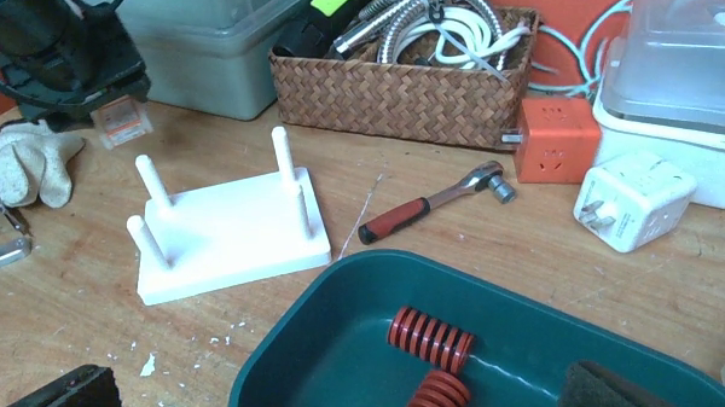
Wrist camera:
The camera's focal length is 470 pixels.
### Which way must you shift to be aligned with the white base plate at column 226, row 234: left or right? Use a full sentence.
For alignment with the white base plate, the direction of travel is left.

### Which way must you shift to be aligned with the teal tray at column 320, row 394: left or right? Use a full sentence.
For alignment with the teal tray, the direction of travel is left.

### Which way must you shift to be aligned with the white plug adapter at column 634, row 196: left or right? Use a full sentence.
For alignment with the white plug adapter at column 634, row 196, the direction of travel is right.

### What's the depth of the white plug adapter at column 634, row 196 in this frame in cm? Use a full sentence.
Seen from the camera, the white plug adapter at column 634, row 196 lies at a depth of 34.2 centimetres.

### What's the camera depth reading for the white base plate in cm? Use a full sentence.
The white base plate lies at roughly 41.0 centimetres from the camera.

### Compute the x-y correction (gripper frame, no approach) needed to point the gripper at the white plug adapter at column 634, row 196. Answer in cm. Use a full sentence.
To center the white plug adapter at column 634, row 196 on the tool axis, the gripper moves 21.6 centimetres to the right and 6.4 centimetres down.

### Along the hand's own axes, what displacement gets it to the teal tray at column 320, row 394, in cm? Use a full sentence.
In gripper coordinates, the offset from the fingertips to the teal tray at column 320, row 394 is 1.3 centimetres to the left, 16.7 centimetres down and 15.4 centimetres forward.

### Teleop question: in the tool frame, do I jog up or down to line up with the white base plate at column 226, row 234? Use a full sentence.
For pointing at the white base plate at column 226, row 234, the required vertical shift in the gripper's frame is down.

